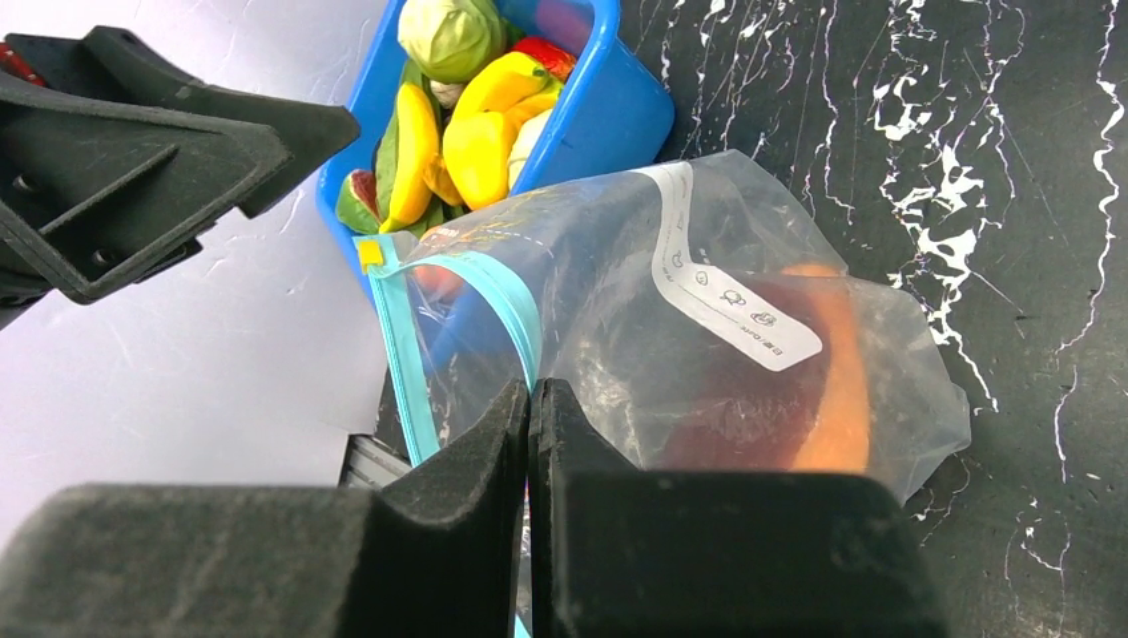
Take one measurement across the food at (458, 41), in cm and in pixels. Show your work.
Real size ≈ 9.7 cm
Edge pixels: (399, 41), (506, 41)
Apparent size = 506 − 399 = 107 px
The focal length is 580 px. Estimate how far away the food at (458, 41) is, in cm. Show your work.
Depth = focal length × real size ÷ apparent size = 580 × 9.7 ÷ 107 = 52.6 cm
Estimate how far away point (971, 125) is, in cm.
31.3
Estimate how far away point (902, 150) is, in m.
0.34
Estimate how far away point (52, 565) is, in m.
0.03
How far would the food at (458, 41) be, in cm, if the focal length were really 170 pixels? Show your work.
Depth = focal length × real size ÷ apparent size = 170 × 9.7 ÷ 107 = 15.4 cm
